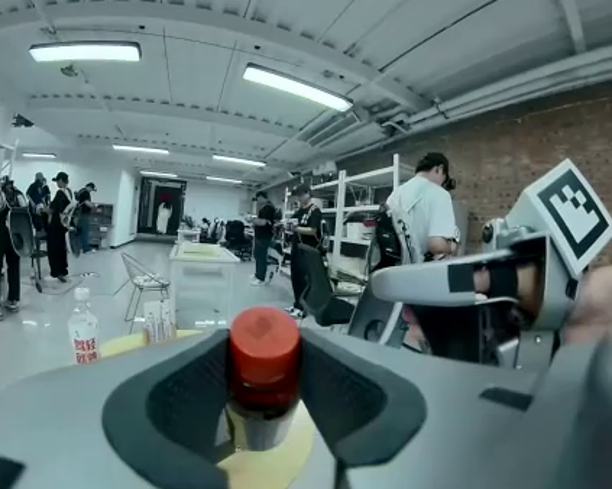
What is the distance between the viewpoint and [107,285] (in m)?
2.341

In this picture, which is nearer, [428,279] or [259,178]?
[428,279]

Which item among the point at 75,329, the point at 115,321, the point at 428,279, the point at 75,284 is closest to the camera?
the point at 428,279

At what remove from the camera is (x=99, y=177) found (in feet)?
11.585

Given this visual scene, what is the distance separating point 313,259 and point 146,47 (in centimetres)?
274.2

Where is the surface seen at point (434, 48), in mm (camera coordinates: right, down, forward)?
(1339, -1813, 1535)

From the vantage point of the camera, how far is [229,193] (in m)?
5.086

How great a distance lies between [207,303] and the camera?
8.816ft

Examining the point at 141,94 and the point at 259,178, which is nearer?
the point at 141,94

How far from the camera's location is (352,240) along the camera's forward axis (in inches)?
114.22

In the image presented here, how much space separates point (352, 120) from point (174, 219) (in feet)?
14.608

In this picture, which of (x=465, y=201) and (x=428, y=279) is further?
(x=465, y=201)

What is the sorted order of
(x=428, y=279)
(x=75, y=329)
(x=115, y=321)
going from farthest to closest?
(x=115, y=321)
(x=75, y=329)
(x=428, y=279)

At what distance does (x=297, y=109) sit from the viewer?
9.644ft

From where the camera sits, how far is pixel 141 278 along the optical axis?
168.9 cm

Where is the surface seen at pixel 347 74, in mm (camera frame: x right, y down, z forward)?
(496, -1712, 1878)

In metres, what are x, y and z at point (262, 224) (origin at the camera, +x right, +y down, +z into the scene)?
(-0.719, -0.324, 3.573)

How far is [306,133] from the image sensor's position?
3653mm

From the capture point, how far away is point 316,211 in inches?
110.26

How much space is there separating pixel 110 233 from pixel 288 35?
5387 mm

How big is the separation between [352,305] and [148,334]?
1.797m

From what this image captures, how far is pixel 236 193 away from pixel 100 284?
368.0 cm

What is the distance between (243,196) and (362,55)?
4.245 m
